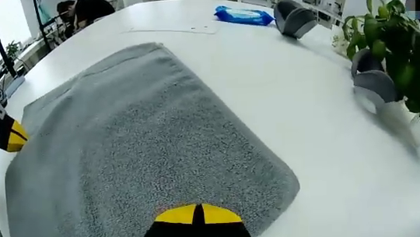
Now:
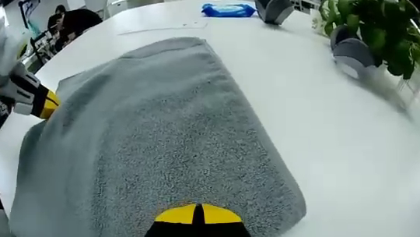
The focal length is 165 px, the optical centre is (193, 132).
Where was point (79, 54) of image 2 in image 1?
[80, 50]
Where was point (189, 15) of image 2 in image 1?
[201, 17]
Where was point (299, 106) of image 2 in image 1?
[309, 152]
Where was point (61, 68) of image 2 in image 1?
[61, 62]
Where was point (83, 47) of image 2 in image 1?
[86, 42]
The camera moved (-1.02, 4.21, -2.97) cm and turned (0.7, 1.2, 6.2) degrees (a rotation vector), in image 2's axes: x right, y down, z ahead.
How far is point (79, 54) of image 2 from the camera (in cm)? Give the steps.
In image 1: (80, 50)
Lens distortion: too large to triangulate
Estimated depth ≈ 39.6 cm
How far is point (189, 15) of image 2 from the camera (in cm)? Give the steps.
In image 1: (201, 17)
Lens distortion: too large to triangulate
Estimated depth ≈ 47.1 cm
